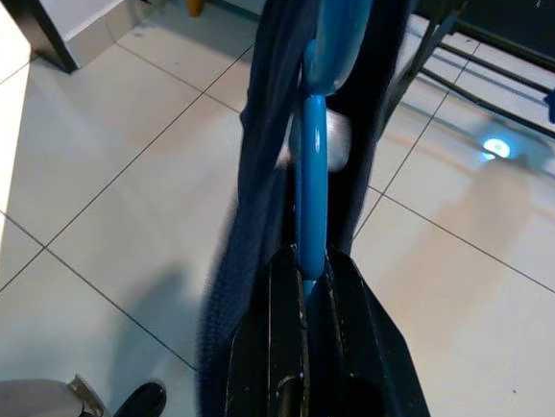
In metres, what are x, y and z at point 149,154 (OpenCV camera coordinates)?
(-0.310, -0.133, 0.932)

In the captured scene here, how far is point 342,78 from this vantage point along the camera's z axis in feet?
0.25

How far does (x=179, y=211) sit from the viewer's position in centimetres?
87.6

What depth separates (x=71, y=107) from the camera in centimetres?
99.6

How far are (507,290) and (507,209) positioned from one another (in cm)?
18.2

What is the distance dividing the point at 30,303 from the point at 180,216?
351mm

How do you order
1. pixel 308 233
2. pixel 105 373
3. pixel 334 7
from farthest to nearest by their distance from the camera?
pixel 105 373 > pixel 308 233 > pixel 334 7

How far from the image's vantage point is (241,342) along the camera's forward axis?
0.07 m

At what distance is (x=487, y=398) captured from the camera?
708mm

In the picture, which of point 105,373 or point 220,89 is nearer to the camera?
point 105,373

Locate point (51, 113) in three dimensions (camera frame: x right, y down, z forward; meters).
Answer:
(-0.583, -0.245, 0.983)

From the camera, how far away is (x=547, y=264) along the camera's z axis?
0.80m

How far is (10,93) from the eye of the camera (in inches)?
39.55

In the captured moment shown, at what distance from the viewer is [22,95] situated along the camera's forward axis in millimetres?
1003

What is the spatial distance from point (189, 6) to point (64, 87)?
0.41 m

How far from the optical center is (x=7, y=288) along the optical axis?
0.80 meters

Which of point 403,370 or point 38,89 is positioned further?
point 38,89

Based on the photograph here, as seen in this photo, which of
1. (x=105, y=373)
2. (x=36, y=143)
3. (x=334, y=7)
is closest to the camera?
(x=334, y=7)

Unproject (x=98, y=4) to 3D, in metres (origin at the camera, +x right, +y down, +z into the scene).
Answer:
(-0.464, -0.529, 0.983)

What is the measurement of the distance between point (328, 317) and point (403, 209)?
0.83m

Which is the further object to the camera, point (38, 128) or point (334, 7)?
point (38, 128)

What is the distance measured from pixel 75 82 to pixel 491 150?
108.0cm

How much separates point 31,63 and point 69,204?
0.47 m
